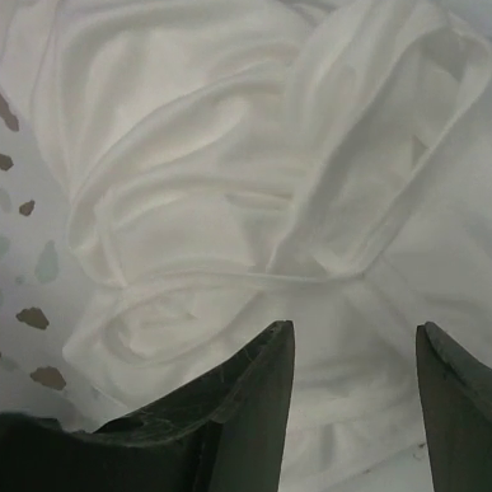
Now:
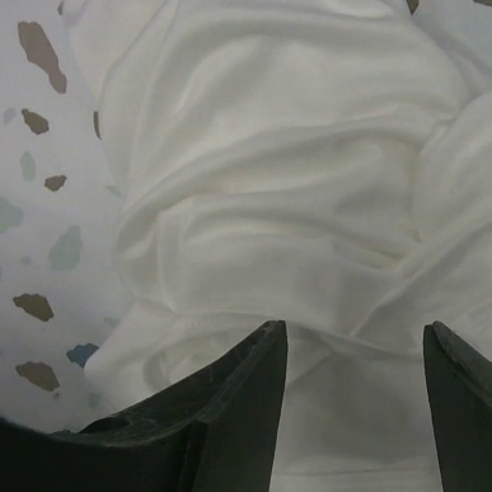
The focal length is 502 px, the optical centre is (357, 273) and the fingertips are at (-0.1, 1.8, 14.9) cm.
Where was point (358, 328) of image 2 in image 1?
[270, 264]
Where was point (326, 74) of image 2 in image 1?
[187, 48]
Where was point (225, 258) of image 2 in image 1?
[147, 228]
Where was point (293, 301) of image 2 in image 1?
[212, 254]
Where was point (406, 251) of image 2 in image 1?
[294, 188]
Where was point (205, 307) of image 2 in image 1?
[143, 277]
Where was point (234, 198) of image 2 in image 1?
[144, 176]
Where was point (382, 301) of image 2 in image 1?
[283, 237]
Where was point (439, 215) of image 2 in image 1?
[309, 146]
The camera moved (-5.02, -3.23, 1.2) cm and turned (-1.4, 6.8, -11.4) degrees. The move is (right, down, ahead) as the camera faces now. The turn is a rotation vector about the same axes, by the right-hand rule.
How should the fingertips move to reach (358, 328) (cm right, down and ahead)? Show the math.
Same point in image 1: (270, 264)
Lens distortion: small
Without the rotation = (270, 264) rotated by (1.4, -6.8, 11.4) degrees = (212, 228)
Disparity in x = 212 - 358 = -146 px
Pixels from centre = 212 - 357 = -145 px
Depth = (focal length * move right - pixels from centre * move ahead) / disparity = (502 * (-5.02) - (-145) * 1.2) / (-146) = (-2520.04 - (-174)) / (-146) = -2346.04 / (-146) = 16.1 cm
Right of the camera = (x - centre x) * depth / focal length = (358 - 357) * 16.1 / 502 = 0.0 cm
Down from the camera = (y - centre y) * depth / focal length = (328 - 273) * 16.1 / 502 = 1.8 cm
Offset = (right, down, depth) - fingertips = (0.0, 1.8, 16.1) - (-0.1, 1.8, 14.9) = (0.1, 0.0, 1.2) cm
Would the fingertips close on that exact spot? maybe
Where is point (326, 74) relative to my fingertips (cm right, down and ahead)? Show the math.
Same point in image 1: (187, 48)
Lens distortion: small
Without the rotation = (187, 48) rotated by (1.4, -6.8, 11.4) degrees = (168, -14)
Disparity in x = 168 - 326 = -158 px
Pixels from centre = 168 - 357 = -189 px
Depth = (focal length * move right - pixels from centre * move ahead) / disparity = (502 * (-5.02) - (-189) * 1.2) / (-158) = (-2520.04 - (-226.8)) / (-158) = -2293.24 / (-158) = 14.5 cm
Right of the camera = (x - centre x) * depth / focal length = (326 - 357) * 14.5 / 502 = -0.9 cm
Down from the camera = (y - centre y) * depth / focal length = (74 - 273) * 14.5 / 502 = -5.7 cm
Offset = (right, down, depth) - fingertips = (-0.9, -5.7, 14.5) - (-0.1, 1.8, 14.9) = (-0.8, -7.5, -0.4) cm
Would the fingertips close on that exact spot? no
